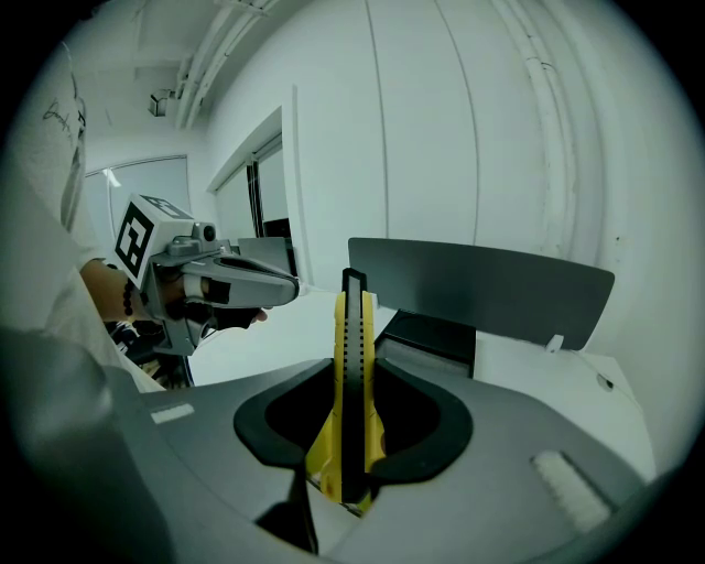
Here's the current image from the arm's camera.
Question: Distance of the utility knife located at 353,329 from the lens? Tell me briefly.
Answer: Its depth is about 12.1 cm.

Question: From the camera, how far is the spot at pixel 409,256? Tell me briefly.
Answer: I'd estimate 46.4 cm.

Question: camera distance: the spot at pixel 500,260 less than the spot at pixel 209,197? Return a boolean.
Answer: True

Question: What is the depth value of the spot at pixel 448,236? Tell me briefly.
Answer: Roughly 49.0 cm.

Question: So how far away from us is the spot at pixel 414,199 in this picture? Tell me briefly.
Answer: Roughly 51.2 cm.

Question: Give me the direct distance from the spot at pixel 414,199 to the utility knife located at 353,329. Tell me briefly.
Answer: Roughly 53.5 cm.

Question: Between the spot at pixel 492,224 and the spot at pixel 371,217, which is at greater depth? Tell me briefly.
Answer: The spot at pixel 371,217 is further.

